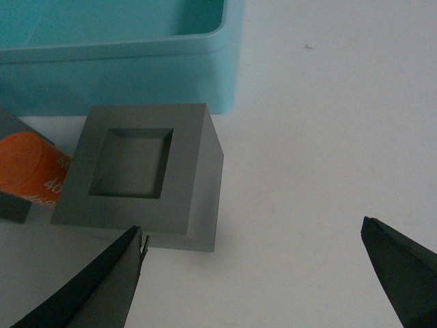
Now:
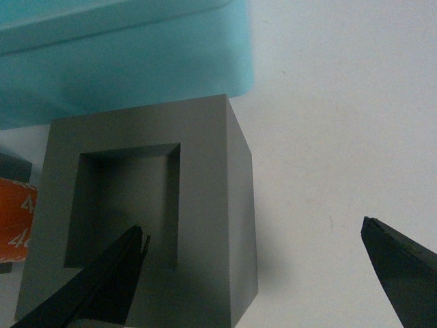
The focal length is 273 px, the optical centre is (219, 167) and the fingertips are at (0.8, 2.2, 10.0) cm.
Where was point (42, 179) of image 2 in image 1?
[79, 141]
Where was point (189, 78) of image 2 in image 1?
[186, 94]
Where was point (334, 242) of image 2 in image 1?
[273, 223]
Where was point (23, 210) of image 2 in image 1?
[57, 164]
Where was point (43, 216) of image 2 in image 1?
[77, 163]
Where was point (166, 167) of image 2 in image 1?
[162, 145]
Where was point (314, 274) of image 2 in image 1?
[254, 244]
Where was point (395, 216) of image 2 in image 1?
[319, 211]
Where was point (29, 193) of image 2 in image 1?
[62, 155]
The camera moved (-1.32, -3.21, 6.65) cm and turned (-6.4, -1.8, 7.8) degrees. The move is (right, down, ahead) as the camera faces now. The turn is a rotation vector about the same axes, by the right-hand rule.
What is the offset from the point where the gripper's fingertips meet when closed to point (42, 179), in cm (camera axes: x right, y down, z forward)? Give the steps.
Same point in image 1: (79, 141)
Lens distortion: small
Without the rotation = (79, 141) rotated by (6.4, 1.8, -7.8) degrees = (84, 129)
Shift in y = 129 - 179 = -50 px
Pixels from centre = 129 - 167 = -38 px
Depth = (focal length * move down - pixels from centre * move ahead) / shift = (273 * (-3.21) - (-38) * 6.65) / (-50) = (-876.33 - (-252.7)) / (-50) = -623.63 / (-50) = 12.5 cm
Right of the camera = (x - centre x) * depth / focal length = (42 - 219) * 12.5 / 273 = -8.1 cm
Down from the camera = (y - centre y) * depth / focal length = (179 - 167) * 12.5 / 273 = 0.5 cm
From the fingertips = (right, down, depth) - fingertips = (-8.1, 0.5, 12.5) - (0.8, 2.2, 10.0) = (-8.9, -1.7, 2.5) cm
Between the fingers? no
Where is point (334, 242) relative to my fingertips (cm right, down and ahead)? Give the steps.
Same point in image 1: (273, 223)
Lens distortion: small
Without the rotation = (273, 223) rotated by (6.4, 1.8, -7.8) degrees = (286, 184)
Shift in y = 184 - 242 = -58 px
Pixels from centre = 184 - 167 = 17 px
Depth = (focal length * move down - pixels from centre * move ahead) / shift = (273 * (-3.21) - 17 * 6.65) / (-58) = (-876.33 - 113.05) / (-58) = -989.38 / (-58) = 17.1 cm
Right of the camera = (x - centre x) * depth / focal length = (334 - 219) * 17.1 / 273 = 7.2 cm
Down from the camera = (y - centre y) * depth / focal length = (242 - 167) * 17.1 / 273 = 4.7 cm
From the fingertips = (right, down, depth) - fingertips = (7.2, 4.7, 17.1) - (0.8, 2.2, 10.0) = (6.4, 2.5, 7.1) cm
Between the fingers? no
